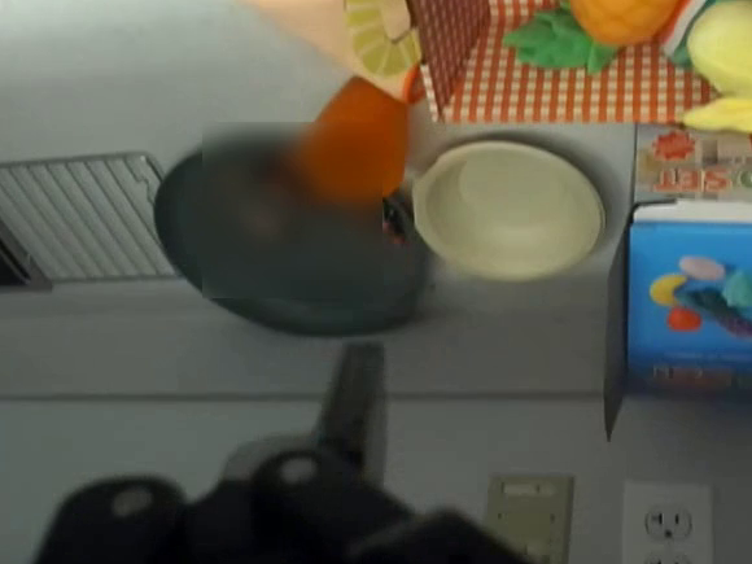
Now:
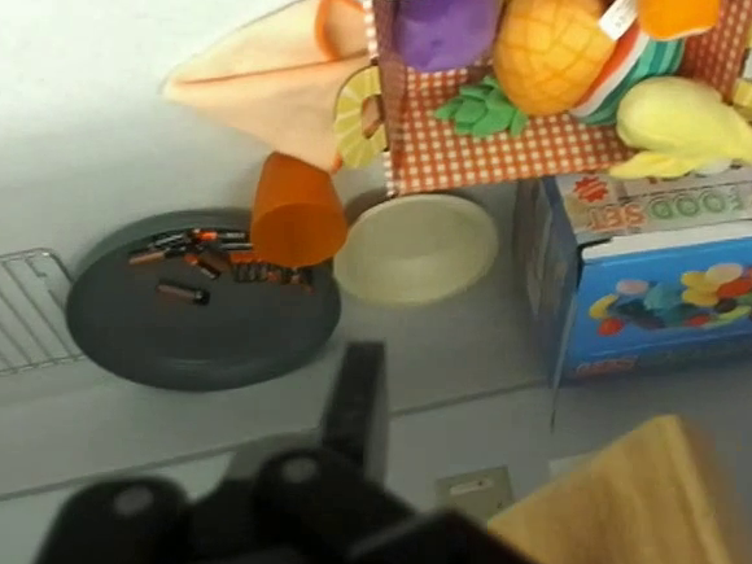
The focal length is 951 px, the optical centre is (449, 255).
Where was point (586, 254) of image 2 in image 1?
[639, 215]
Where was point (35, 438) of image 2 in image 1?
[141, 351]
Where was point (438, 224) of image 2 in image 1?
[538, 187]
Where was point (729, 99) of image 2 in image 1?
out of view
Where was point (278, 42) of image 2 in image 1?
out of view
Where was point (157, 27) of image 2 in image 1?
out of view
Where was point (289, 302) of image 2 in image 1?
[374, 253]
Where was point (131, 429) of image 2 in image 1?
[223, 360]
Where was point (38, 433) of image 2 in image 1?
[145, 347]
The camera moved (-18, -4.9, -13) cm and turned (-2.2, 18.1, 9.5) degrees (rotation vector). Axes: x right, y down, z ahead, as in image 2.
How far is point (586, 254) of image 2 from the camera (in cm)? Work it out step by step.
Same point in image 1: (639, 215)
Lens distortion: small
Without the rotation = (639, 215) rotated by (2.2, -18.1, -9.5) degrees = (325, 173)
Shift in x = 325 − 586 = -261 px
Pixels from centre = 325 − 449 = -124 px
Depth = (focal length × move right − pixels from centre × move ahead) / shift = (951 × (-18) − (-124) × (-13)) / (-261) = (-17118 − 1612) / (-261) = -18730 / (-261) = 71.8 cm
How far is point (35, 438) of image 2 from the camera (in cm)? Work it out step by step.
Same point in image 1: (141, 351)
Lens distortion: small
Without the rotation = (141, 351) rotated by (2.2, -18.1, -9.5) degrees = (-217, 413)
Shift in x = -217 − 35 = -252 px
Pixels from centre = -217 − 449 = -666 px
Depth = (focal length × move right − pixels from centre × move ahead) / shift = (951 × (-18) − (-666) × (-13)) / (-252) = (-17118 − 8658) / (-252) = -25776 / (-252) = 102.3 cm
